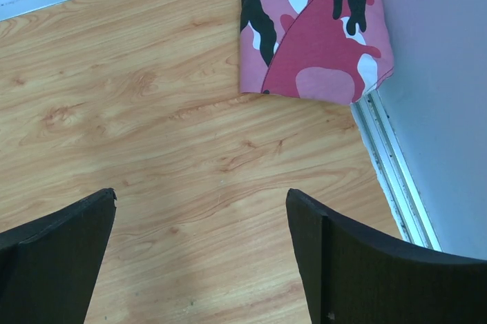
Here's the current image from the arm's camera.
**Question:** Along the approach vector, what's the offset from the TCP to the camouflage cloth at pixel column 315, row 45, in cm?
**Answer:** 22.8

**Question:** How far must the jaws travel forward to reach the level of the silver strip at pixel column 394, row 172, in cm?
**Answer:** 14.8

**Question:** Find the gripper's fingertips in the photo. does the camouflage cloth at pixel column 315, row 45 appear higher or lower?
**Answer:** higher

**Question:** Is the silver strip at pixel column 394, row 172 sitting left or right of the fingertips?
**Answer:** right

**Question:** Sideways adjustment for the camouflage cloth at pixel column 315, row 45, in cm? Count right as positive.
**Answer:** 12.1

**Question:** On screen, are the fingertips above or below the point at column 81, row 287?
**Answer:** above

